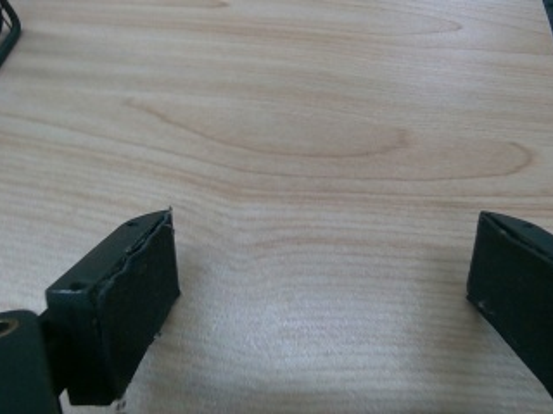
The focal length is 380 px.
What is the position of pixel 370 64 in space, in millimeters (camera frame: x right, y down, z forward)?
(35, -53, 139)

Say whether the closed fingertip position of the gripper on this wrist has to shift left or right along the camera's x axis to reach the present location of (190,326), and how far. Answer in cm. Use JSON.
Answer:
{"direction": "left", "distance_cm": 3.5}

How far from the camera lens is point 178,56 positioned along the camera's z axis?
142 millimetres

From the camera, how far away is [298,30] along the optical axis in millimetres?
148

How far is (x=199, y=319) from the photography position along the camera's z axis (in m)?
0.099

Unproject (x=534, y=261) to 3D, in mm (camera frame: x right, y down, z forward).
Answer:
(47, 10, 66)

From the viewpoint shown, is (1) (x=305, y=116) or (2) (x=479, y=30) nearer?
(1) (x=305, y=116)

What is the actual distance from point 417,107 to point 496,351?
0.081m

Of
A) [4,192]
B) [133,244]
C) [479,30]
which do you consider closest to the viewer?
[133,244]

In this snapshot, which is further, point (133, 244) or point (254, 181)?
point (254, 181)

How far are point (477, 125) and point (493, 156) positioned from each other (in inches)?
0.51

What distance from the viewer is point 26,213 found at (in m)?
0.113

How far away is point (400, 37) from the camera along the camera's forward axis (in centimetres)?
14.6

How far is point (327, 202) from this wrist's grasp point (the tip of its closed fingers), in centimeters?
0.8

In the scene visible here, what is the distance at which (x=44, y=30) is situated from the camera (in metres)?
0.148

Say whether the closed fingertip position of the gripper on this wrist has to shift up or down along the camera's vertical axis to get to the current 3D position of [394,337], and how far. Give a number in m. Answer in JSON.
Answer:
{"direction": "down", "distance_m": 0.028}

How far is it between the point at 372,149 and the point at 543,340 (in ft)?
0.239

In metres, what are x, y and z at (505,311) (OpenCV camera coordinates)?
(0.047, 0.021, 0.075)

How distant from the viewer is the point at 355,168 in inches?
4.67

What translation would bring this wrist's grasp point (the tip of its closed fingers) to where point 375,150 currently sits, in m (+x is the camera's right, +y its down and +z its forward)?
(0.019, -0.025, 0.010)

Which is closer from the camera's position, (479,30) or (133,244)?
(133,244)

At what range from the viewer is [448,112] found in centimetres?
12.8

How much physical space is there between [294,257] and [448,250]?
4.5cm

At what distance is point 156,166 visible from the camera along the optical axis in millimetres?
119

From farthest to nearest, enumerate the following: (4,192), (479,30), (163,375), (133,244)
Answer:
(479,30)
(4,192)
(163,375)
(133,244)

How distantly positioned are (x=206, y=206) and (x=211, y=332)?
3.6 centimetres
